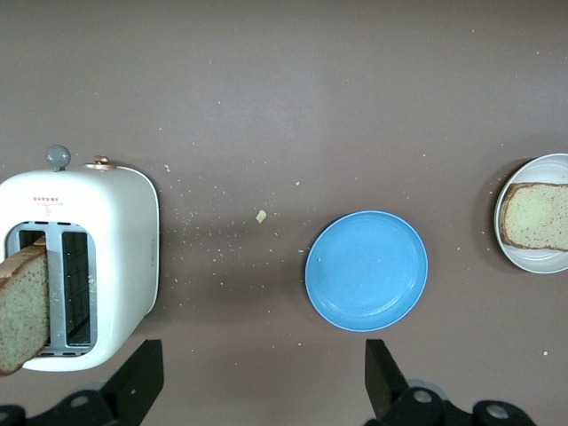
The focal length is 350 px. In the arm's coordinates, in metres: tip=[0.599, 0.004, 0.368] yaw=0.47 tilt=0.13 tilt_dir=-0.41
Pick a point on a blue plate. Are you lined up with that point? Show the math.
Blue plate: pixel (367, 261)
Where the gripper would land: (261, 212)
Error right in the image: about 0.169 m
Error up in the image: about -0.084 m
Image right, in the arm's axes = (cos(yaw), sin(yaw)) = (cos(0.47), sin(0.47)) = (0.892, 0.453)
Image up, in the arm's axes = (-sin(yaw), cos(yaw)) = (-0.453, 0.892)
Move = error right * image right + error up * image up = 0.169 * (0.892, 0.453) + (-0.084) * (-0.453, 0.892) = (0.189, 0.002) m
Target = tip + move = (0.599, 0.004) + (0.189, 0.002) = (0.788, 0.006) m
Length of the move = sqrt(0.189^2 + 0.002^2) = 0.189 m
Lined up (within 0.02 m)? 0.189 >= 0.02, so no
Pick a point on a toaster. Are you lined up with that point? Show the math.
Toaster: pixel (95, 213)
Where the gripper would land: (261, 212)
Error right in the image: about -0.171 m
Error up in the image: about 0.033 m
Image right, in the arm's axes = (cos(yaw), sin(yaw)) = (cos(0.47), sin(0.47)) = (0.892, 0.453)
Image up, in the arm's axes = (-sin(yaw), cos(yaw)) = (-0.453, 0.892)
Move = error right * image right + error up * image up = -0.171 * (0.892, 0.453) + 0.033 * (-0.453, 0.892) = (-0.167, -0.048) m
Target = tip + move = (0.599, 0.004) + (-0.167, -0.048) = (0.432, -0.044) m
Length of the move = sqrt((-0.167)^2 + (-0.048)^2) = 0.174 m
Lined up (within 0.02 m)? 0.174 >= 0.02, so no
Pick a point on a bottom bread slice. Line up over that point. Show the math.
Bottom bread slice: pixel (24, 299)
Where the gripper would land: (261, 212)
Error right in the image: about -0.232 m
Error up in the image: about -0.045 m
Image right, in the arm's axes = (cos(yaw), sin(yaw)) = (cos(0.47), sin(0.47)) = (0.892, 0.453)
Image up, in the arm's axes = (-sin(yaw), cos(yaw)) = (-0.453, 0.892)
Move = error right * image right + error up * image up = -0.232 * (0.892, 0.453) + (-0.045) * (-0.453, 0.892) = (-0.187, -0.145) m
Target = tip + move = (0.599, 0.004) + (-0.187, -0.145) = (0.412, -0.141) m
Length of the move = sqrt((-0.187)^2 + (-0.145)^2) = 0.237 m
Lined up already (within 0.02 m)? 0.237 >= 0.02, so no
